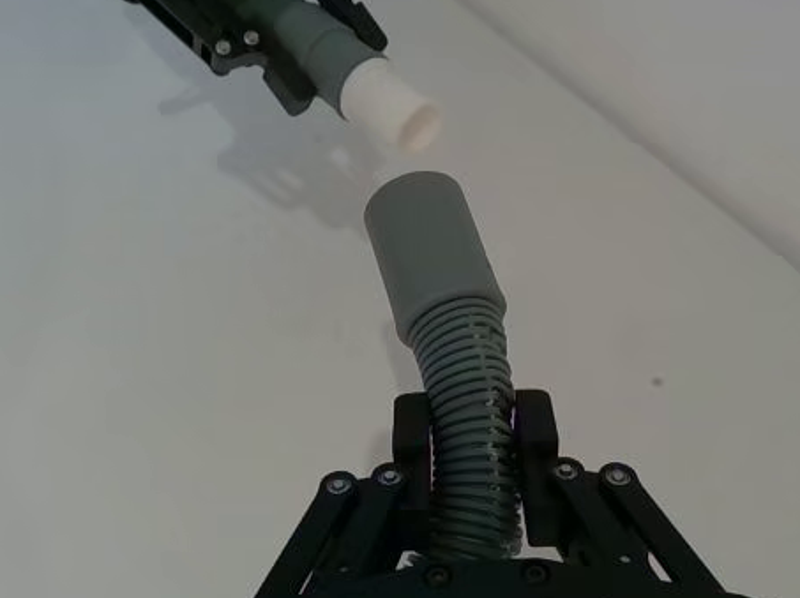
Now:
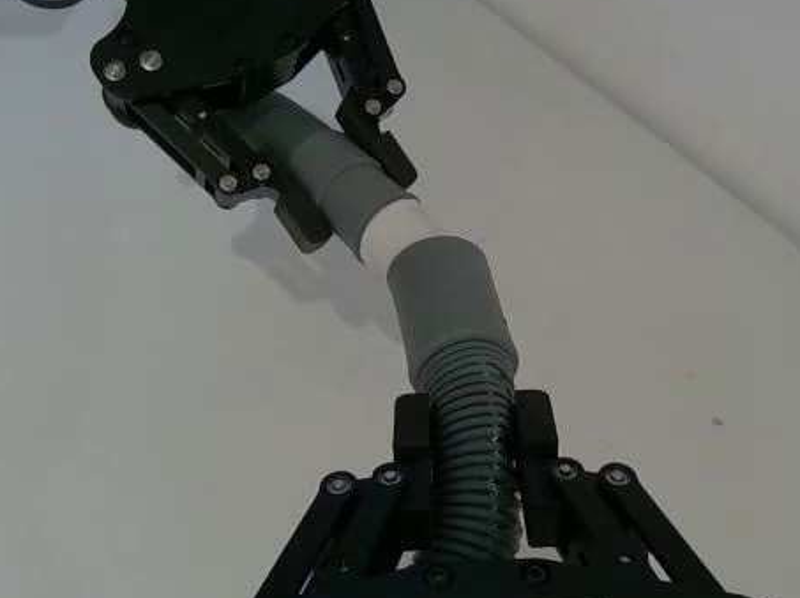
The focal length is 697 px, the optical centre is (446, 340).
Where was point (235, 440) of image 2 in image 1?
[193, 396]
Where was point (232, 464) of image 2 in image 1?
[189, 419]
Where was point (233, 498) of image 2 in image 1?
[191, 450]
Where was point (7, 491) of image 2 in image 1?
out of view
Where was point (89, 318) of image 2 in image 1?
[49, 282]
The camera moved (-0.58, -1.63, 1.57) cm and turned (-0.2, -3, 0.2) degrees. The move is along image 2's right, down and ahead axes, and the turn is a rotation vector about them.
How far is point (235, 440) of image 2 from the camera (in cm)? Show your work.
Same point in image 1: (193, 396)
Lens distortion: small
With the camera's turn undone = (193, 396) rotated by (0.2, 3, -0.2) degrees = (234, 393)
Shift in y = 393 - 440 = -47 px
Pixels from centre = 393 - 340 = 53 px
Depth = (focal length * move down - pixels from centre * move ahead) / shift = (697 * (-1.63) - 53 * 1.57) / (-47) = (-1136.11 - 83.21) / (-47) = -1219.32 / (-47) = 25.9 cm
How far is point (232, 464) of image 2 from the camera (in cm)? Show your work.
Same point in image 1: (189, 419)
Lens distortion: small
With the camera's turn undone = (189, 419) rotated by (0.2, 3, -0.2) degrees = (230, 416)
Shift in y = 416 - 464 = -48 px
Pixels from centre = 416 - 340 = 76 px
Depth = (focal length * move down - pixels from centre * move ahead) / shift = (697 * (-1.63) - 76 * 1.57) / (-48) = (-1136.11 - 119.32) / (-48) = -1255.43 / (-48) = 26.2 cm
